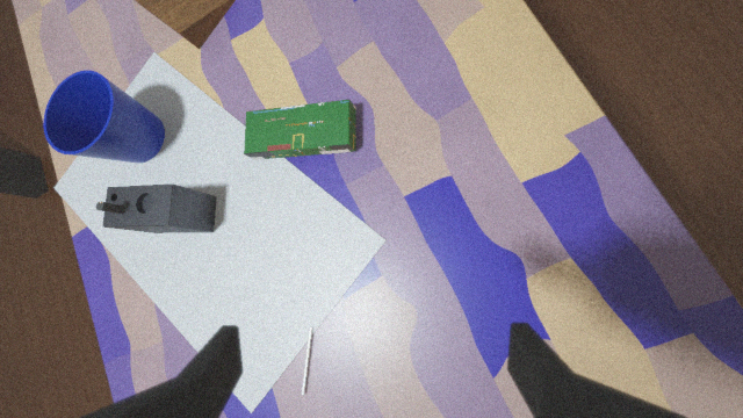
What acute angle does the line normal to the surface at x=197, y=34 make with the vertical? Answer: 90 degrees
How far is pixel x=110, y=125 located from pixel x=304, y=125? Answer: 183 mm
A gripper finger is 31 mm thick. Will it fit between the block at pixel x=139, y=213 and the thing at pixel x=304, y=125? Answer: yes
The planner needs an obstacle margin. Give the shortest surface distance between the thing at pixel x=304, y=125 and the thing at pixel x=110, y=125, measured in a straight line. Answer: 113 mm
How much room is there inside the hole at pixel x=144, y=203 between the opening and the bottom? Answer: 6 mm
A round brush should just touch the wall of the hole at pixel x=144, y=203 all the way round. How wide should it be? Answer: 19 mm
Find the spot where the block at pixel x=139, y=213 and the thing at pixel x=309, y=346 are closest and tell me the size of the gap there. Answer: 145 mm
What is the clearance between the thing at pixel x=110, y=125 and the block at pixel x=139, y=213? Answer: 38 mm
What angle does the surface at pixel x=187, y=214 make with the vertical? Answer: 0 degrees
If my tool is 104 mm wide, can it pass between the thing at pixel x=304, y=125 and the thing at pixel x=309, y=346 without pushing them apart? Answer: yes
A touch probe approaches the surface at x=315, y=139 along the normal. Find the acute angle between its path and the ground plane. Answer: 90 degrees
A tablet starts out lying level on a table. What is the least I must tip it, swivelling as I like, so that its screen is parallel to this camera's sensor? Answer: 17 degrees
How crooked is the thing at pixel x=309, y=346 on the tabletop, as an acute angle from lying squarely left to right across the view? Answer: 84 degrees
